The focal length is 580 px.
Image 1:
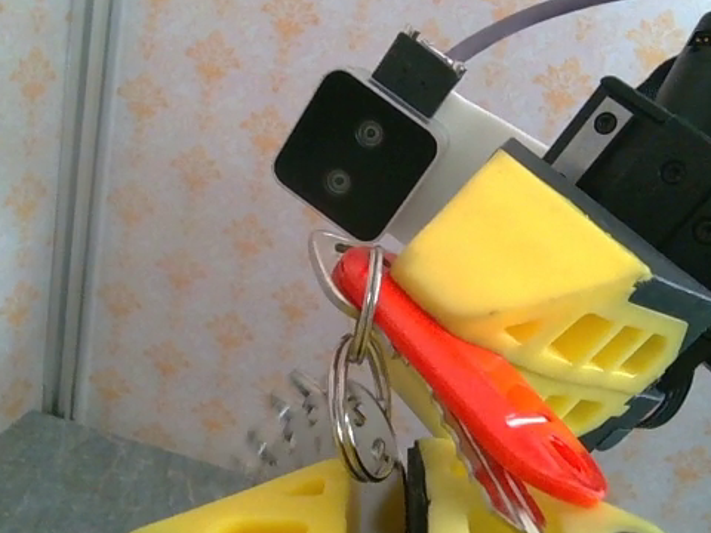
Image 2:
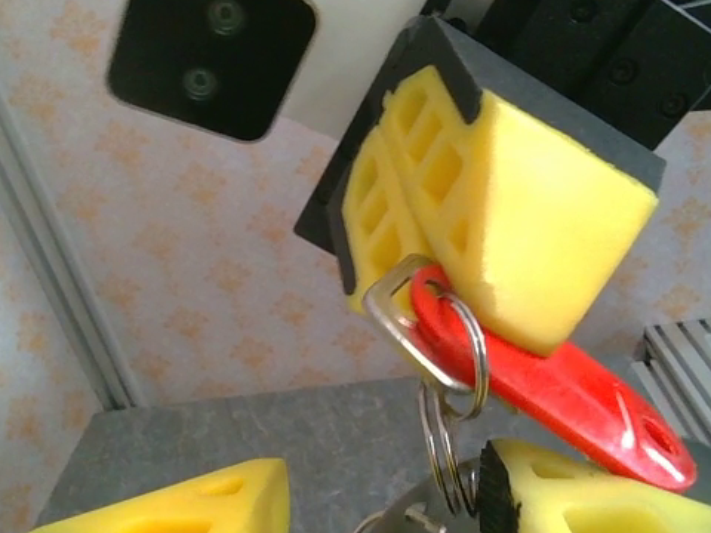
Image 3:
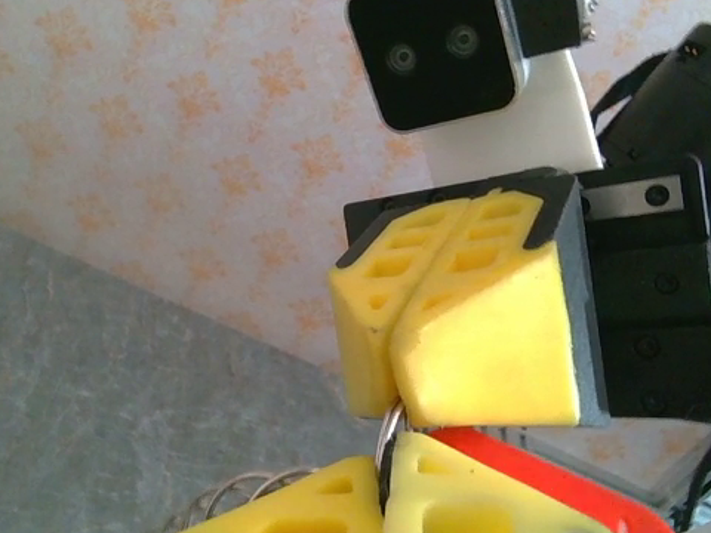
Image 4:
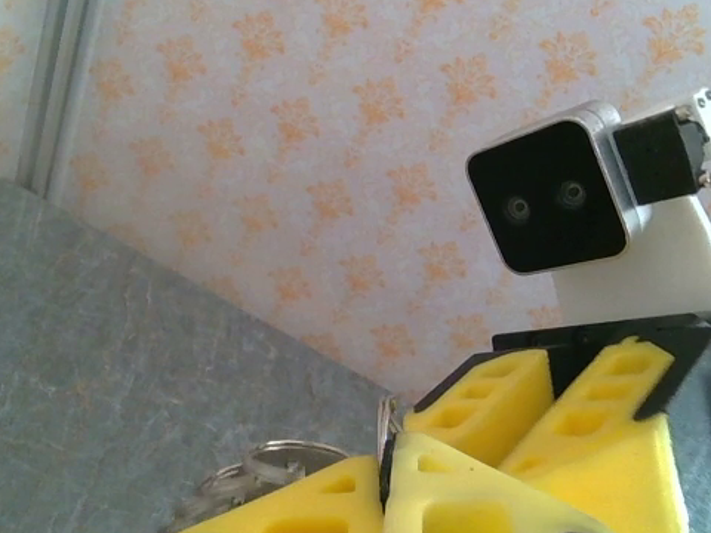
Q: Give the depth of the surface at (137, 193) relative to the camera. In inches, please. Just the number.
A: 28.3
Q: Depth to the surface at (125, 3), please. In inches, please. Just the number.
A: 24.5
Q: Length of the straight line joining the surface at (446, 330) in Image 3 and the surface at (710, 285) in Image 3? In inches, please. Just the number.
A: 3.4
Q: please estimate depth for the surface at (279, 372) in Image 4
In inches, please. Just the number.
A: 25.0
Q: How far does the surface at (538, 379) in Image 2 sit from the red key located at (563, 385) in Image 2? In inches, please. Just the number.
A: 0.2
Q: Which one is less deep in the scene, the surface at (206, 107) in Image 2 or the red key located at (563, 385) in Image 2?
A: red key located at (563, 385) in Image 2
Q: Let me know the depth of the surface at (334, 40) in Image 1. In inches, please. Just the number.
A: 23.2
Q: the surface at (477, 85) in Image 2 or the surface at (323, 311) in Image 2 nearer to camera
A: surface at (477, 85) in Image 2
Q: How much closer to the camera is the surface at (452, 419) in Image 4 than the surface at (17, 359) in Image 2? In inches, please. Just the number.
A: 20.4
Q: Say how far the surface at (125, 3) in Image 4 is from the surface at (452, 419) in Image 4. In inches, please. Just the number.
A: 25.2
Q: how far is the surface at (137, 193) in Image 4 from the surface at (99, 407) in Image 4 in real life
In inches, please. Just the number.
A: 12.0
